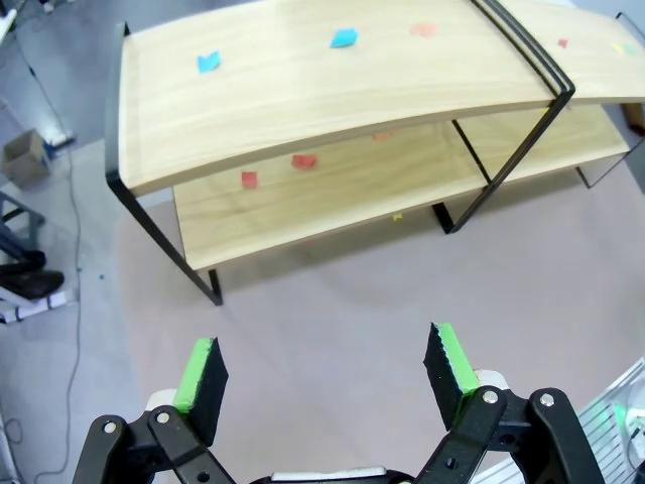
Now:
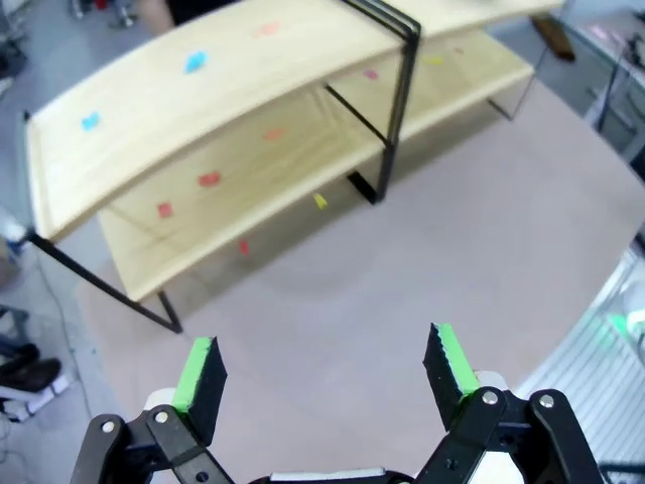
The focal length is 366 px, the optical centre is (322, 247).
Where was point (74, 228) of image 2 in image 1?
[162, 186]
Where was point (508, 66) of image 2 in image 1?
[608, 139]
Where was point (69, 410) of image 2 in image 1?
[58, 327]
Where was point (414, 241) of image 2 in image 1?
[474, 282]
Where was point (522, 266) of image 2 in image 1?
[561, 337]
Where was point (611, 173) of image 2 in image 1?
out of view
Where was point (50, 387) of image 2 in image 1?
[47, 299]
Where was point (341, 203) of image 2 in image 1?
[416, 223]
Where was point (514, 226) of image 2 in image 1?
[566, 296]
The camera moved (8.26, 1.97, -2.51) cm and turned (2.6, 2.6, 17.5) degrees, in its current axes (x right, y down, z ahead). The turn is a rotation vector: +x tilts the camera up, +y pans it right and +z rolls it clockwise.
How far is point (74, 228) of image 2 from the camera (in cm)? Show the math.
Match in image 1: (162, 186)
Lens distortion: too large to triangulate
Estimated depth ~ 26.5 cm
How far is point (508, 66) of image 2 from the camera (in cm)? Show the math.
Match in image 1: (608, 139)
Lens distortion: too large to triangulate
Estimated depth ~ 58.8 cm
